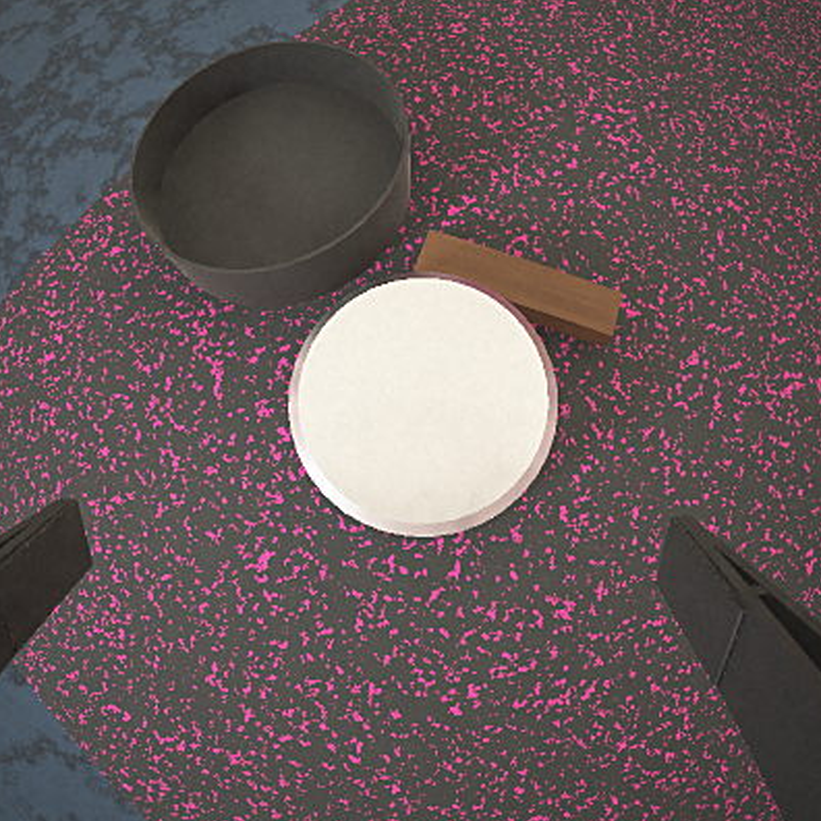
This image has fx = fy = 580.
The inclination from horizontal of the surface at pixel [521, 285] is 0 degrees.
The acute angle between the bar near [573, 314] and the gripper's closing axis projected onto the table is 18 degrees.
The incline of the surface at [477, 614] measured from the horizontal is 0 degrees.
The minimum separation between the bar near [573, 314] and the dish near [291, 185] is 1.4 centimeters.
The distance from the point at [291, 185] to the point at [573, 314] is 12.3 centimeters.
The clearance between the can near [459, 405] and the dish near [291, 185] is 1.6 centimeters.
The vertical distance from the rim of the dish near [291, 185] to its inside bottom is 2.6 centimeters.
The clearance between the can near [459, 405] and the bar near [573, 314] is 0.4 centimeters.
